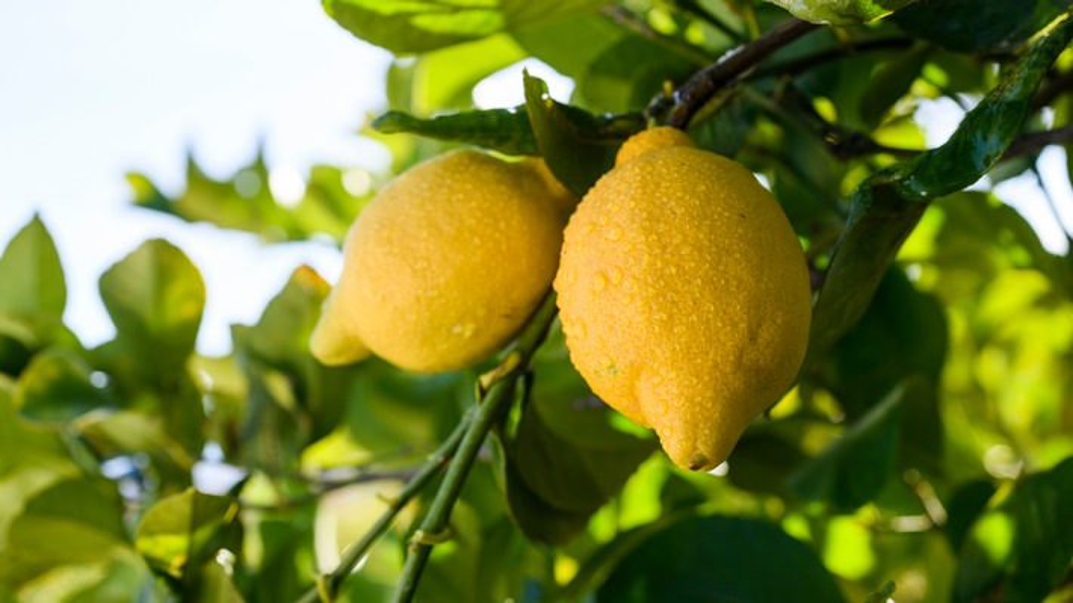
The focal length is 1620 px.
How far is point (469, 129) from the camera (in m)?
0.451
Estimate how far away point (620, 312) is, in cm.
40.8
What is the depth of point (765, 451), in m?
0.672
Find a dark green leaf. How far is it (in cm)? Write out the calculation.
Position in the image: (893, 361)
Edge pixels: (887, 271), (915, 460)
Size in the image = √((915 − 887)² + (460 − 271)²) = 191 px
Physical size ≈ 7.6 cm
Distance from the camera = focal length × physical size ÷ size in the image = 1620 × 7.6 ÷ 191 = 64.5 cm
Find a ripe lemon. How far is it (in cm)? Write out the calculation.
Position in the image: (685, 295)
Edge pixels: (655, 129), (715, 464)
Size in the image = √((715 − 655)² + (464 − 129)²) = 340 px
Physical size ≈ 8.6 cm
Distance from the camera = focal length × physical size ÷ size in the image = 1620 × 8.6 ÷ 340 = 41.0 cm
